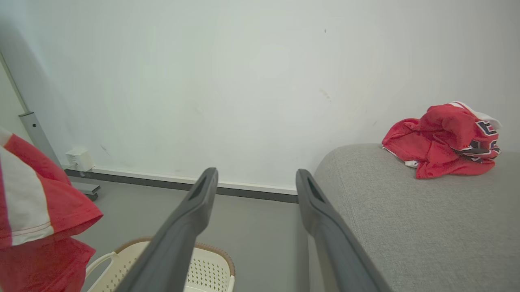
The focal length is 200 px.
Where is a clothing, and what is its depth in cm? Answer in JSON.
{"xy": [443, 142], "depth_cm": 32.9}
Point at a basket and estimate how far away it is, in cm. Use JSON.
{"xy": [210, 277], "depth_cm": 45.9}
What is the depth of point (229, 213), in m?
0.723
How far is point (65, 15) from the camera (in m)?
0.604
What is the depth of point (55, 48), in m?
0.662
